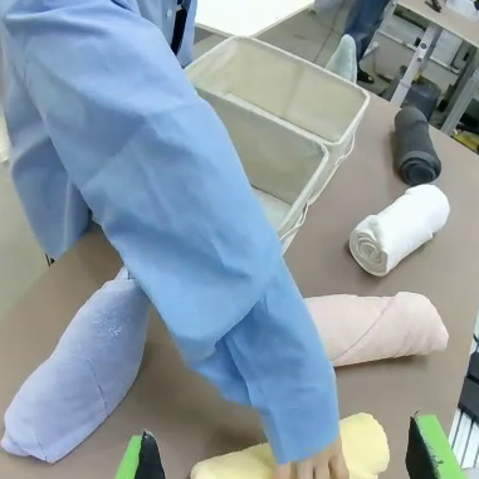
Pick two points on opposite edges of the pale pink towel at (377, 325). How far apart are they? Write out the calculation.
True span ≈ 8.4 cm
Edge pixels: (373, 296), (382, 359)
Span in pixels = √((382 - 373)² + (359 - 296)²) = 64 px
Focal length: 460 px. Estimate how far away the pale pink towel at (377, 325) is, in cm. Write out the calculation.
Depth = focal length · true span / span in pixels = 460 · 8.4 / 64 = 60.4 cm
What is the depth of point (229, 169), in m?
0.33
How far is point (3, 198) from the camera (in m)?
1.71
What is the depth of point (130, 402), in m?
0.52
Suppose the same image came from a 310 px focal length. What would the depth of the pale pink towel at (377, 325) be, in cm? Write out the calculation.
Depth = focal length · true span / span in pixels = 310 · 8.4 / 64 = 40.7 cm
